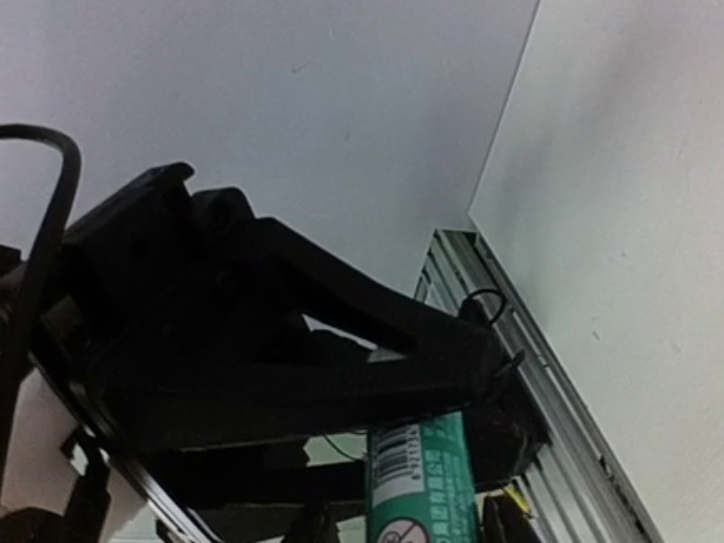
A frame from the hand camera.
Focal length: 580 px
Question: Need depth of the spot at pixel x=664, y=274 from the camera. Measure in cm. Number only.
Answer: 36.7

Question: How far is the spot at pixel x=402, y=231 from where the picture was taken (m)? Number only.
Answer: 0.674

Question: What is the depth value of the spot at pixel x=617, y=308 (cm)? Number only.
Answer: 41.8

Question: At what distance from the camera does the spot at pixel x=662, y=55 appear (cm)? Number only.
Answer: 36.1

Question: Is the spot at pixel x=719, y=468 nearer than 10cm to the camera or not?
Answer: nope

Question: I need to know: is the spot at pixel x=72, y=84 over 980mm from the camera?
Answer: nope

